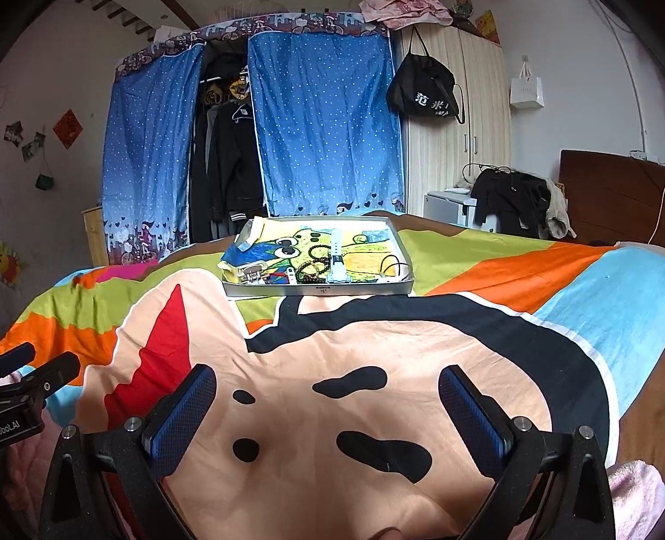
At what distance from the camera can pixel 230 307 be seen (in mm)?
455

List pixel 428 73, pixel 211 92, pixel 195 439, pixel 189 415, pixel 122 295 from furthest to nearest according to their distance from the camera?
1. pixel 211 92
2. pixel 428 73
3. pixel 122 295
4. pixel 195 439
5. pixel 189 415

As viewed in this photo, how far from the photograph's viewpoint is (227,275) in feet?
1.512

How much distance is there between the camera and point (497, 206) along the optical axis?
0.844 meters

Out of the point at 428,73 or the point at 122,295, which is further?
the point at 428,73

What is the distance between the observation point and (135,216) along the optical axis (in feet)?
3.726

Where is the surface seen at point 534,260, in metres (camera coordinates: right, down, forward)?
(0.395, -0.027, 0.413)

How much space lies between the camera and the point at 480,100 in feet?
3.555

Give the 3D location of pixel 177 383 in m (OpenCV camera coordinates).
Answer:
(-0.226, 0.161, 0.316)

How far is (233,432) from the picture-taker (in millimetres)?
230

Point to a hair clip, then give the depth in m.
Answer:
(252, 273), 0.468 m

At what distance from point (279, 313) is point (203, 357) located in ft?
0.487

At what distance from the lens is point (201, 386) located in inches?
3.50

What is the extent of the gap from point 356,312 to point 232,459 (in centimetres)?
30.2

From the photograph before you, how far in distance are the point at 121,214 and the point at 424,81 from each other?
1.637 meters

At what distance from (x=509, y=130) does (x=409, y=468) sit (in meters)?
1.719

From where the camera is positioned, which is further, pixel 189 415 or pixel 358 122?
pixel 358 122

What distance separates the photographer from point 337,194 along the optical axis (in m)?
1.200

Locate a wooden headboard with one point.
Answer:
(614, 193)

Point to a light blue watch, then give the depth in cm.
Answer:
[337,260], 46.2 cm
